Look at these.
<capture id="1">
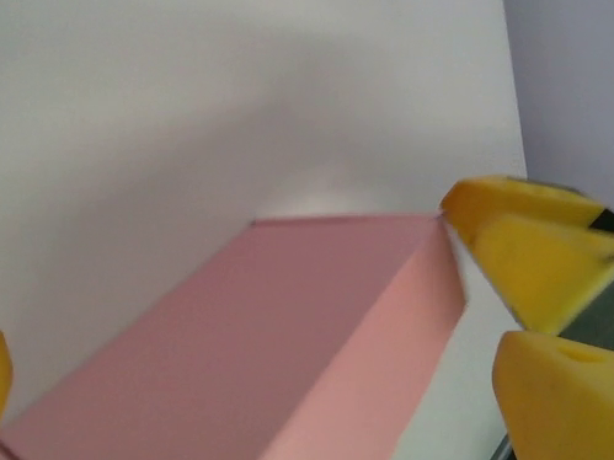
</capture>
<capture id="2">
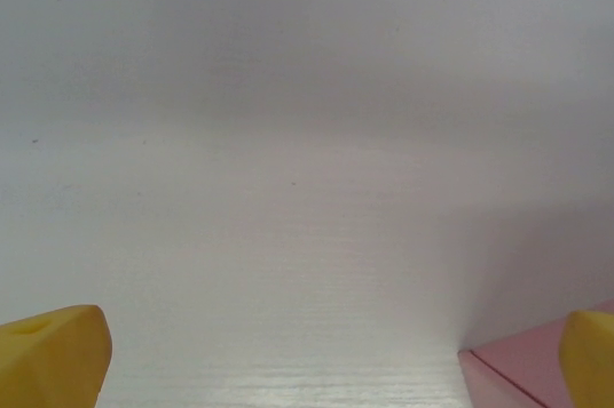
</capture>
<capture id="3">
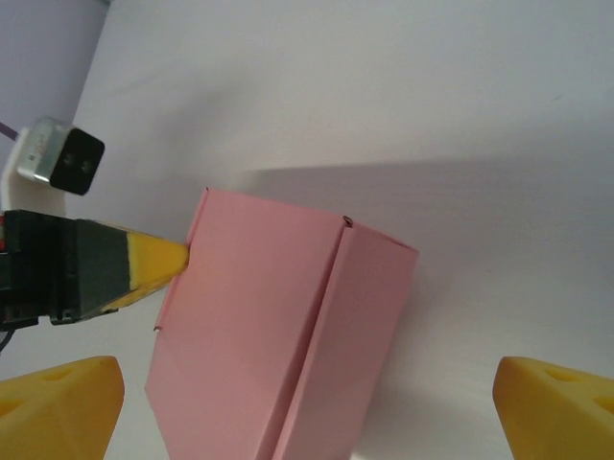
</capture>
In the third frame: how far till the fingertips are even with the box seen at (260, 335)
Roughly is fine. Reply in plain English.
Looks like 0.05 m.
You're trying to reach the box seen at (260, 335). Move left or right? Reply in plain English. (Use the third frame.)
Looks like left.
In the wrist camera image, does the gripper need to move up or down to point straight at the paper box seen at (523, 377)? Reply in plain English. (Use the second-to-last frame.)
Move down in the image.
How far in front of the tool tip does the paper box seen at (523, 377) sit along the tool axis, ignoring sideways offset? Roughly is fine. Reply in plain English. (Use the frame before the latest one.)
0.05 m more.
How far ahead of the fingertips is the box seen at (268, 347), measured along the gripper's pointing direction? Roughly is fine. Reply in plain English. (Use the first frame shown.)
0.04 m.
